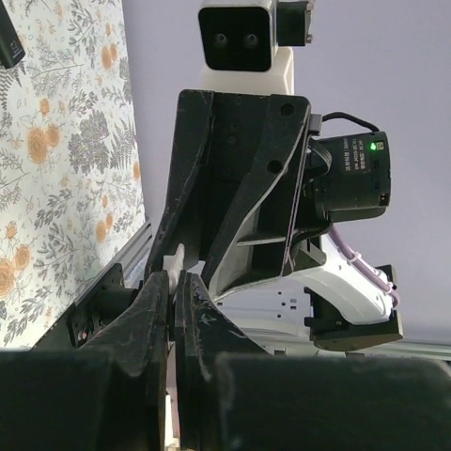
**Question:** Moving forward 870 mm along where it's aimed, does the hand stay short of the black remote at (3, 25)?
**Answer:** no

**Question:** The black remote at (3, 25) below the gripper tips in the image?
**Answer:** no

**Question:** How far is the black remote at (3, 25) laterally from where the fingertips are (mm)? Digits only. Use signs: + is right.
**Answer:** -189

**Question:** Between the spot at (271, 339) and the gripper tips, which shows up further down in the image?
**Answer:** the spot at (271, 339)

